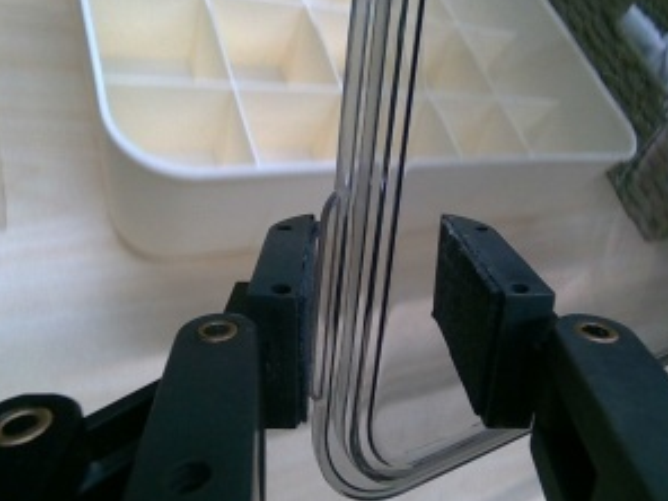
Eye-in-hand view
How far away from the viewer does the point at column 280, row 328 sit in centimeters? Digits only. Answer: 8.1
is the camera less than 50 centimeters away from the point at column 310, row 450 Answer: yes
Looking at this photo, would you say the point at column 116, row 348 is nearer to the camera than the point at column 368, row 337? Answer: no
